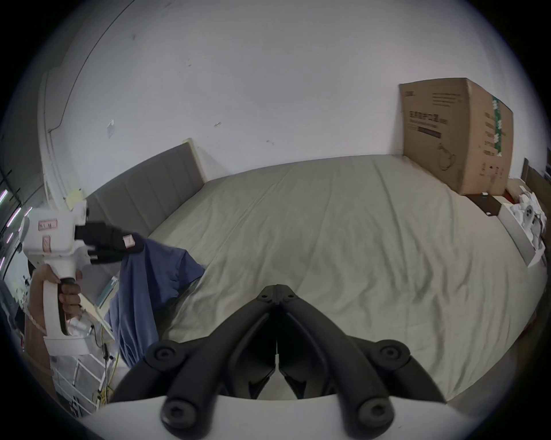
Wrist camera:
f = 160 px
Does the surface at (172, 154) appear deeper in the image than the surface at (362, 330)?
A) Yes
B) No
A
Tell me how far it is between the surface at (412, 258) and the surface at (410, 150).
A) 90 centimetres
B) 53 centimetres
A
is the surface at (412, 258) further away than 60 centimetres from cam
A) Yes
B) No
B
